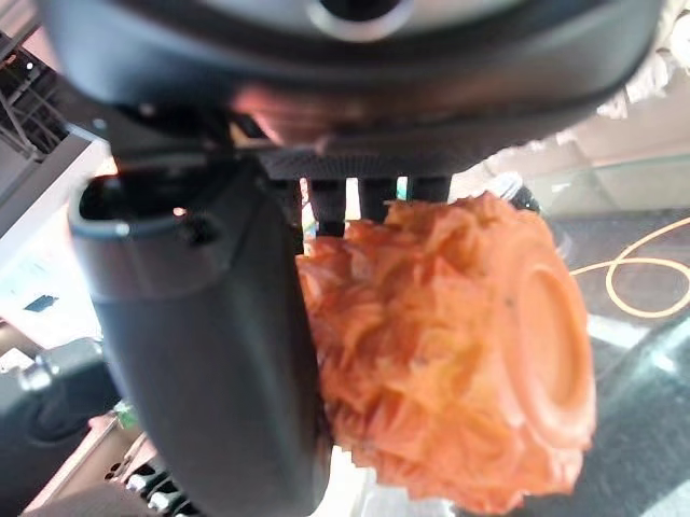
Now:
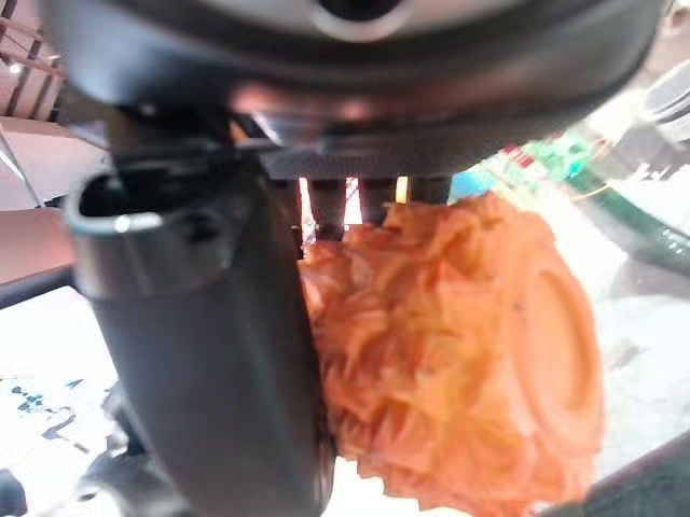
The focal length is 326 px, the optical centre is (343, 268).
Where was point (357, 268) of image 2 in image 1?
moved
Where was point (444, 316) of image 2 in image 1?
moved
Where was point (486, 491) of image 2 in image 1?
moved
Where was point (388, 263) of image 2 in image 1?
moved
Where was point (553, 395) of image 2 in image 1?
moved
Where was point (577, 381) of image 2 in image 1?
moved
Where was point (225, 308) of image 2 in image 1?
on the gripper
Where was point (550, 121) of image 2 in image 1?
on the gripper
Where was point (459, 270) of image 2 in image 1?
moved
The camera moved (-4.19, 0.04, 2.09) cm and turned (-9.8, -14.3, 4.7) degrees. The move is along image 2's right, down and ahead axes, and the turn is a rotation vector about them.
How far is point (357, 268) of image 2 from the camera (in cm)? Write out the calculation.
In image 1: it moved, so can't triangulate
Depth by eye ≈ 8.0 cm
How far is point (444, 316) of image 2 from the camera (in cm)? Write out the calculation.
In image 1: it moved, so can't triangulate
Depth by eye ≈ 6.5 cm
